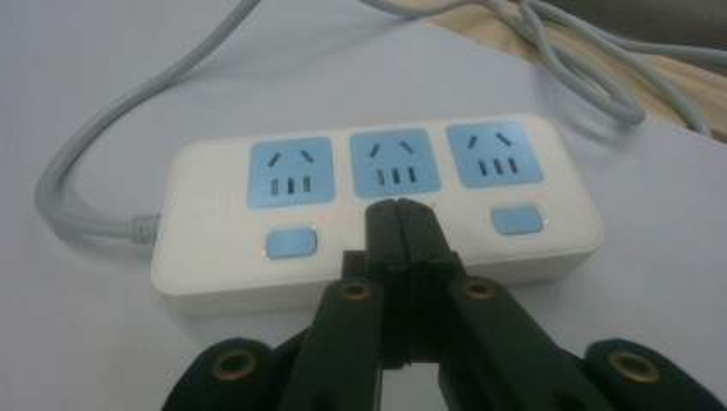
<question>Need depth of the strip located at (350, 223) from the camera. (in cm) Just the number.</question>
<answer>14.1</answer>
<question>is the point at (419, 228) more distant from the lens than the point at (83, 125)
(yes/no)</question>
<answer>no</answer>
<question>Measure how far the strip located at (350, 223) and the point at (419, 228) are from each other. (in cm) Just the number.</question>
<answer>5.3</answer>
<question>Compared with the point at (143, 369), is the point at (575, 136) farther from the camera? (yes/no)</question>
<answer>yes</answer>
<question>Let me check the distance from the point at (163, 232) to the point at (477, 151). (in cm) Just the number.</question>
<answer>12.9</answer>
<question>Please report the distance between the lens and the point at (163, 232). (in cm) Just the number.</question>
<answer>14.0</answer>
